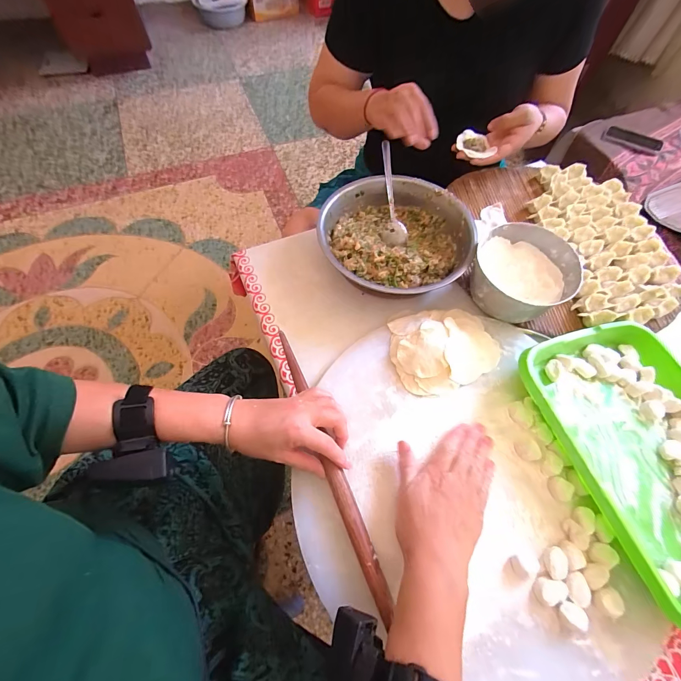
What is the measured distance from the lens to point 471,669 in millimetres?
327

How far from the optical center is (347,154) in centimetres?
179.0

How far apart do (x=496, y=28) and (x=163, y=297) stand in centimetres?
125.2

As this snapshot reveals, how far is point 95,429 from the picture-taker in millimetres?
332

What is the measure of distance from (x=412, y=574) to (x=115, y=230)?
167.3cm

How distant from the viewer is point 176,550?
414mm

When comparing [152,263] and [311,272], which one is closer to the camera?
[311,272]

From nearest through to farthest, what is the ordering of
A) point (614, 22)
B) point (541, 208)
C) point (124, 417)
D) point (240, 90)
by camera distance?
point (124, 417)
point (541, 208)
point (614, 22)
point (240, 90)

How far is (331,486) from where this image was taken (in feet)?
1.252

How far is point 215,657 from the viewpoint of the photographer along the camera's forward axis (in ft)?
1.267

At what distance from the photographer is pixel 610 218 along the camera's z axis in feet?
1.989

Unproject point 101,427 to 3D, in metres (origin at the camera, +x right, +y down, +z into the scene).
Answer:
(-0.236, 0.086, 0.333)

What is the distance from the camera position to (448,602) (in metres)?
0.280

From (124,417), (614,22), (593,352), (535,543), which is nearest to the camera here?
(124,417)

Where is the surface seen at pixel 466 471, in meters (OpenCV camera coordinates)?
(0.146, 0.151, 0.388)

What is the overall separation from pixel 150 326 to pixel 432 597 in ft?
3.992

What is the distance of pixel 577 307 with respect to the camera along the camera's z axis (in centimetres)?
52.8

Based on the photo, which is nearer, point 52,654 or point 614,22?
point 52,654

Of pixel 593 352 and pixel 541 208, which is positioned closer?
pixel 593 352

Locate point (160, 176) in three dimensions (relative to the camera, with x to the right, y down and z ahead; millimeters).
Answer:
(-876, -801, 1641)

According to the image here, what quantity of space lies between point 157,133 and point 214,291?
1070 mm

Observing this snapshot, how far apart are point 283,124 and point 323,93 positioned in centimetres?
140.7

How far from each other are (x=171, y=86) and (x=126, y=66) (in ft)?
0.790
